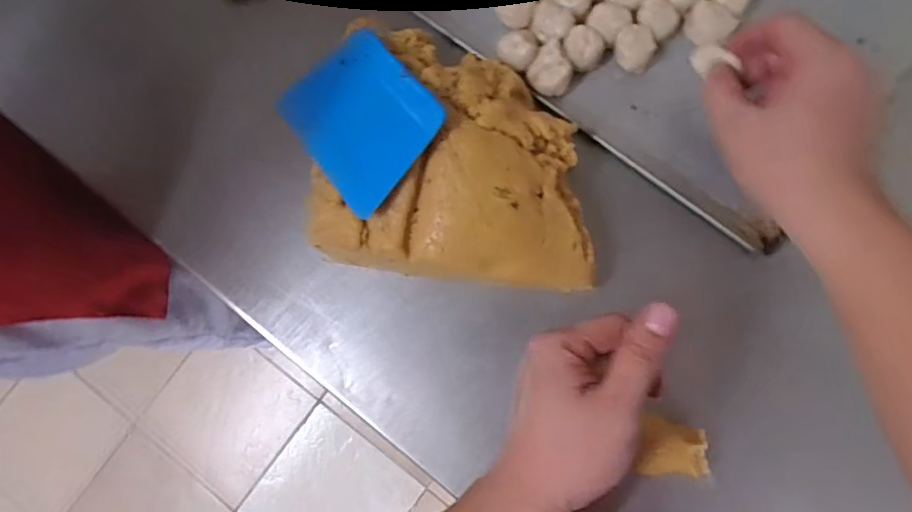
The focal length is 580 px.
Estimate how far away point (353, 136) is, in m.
0.40
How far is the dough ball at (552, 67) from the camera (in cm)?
44.0
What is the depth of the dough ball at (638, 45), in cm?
44.0
